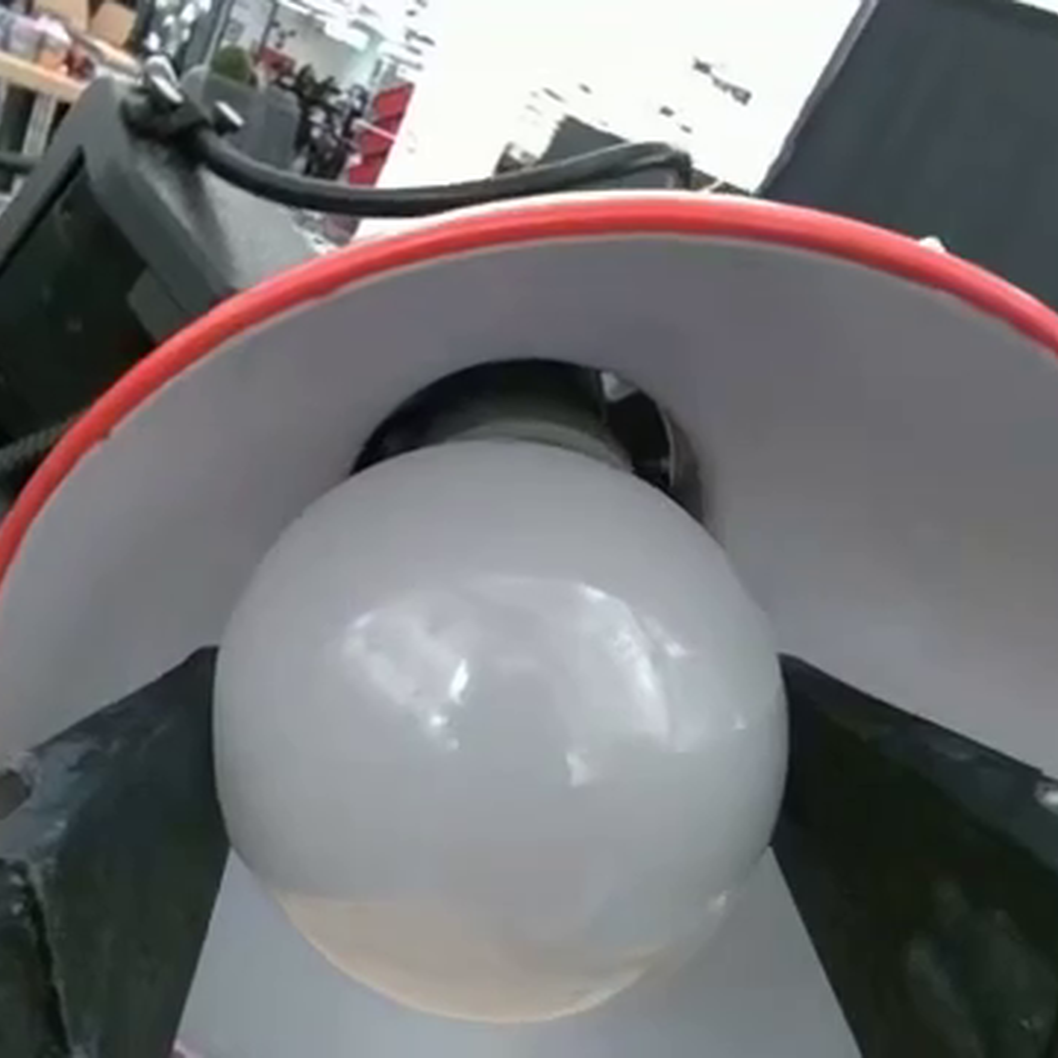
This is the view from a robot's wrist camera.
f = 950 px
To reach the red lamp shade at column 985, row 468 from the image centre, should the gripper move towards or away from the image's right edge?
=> towards
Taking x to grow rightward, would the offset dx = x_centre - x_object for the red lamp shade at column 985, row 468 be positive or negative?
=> negative
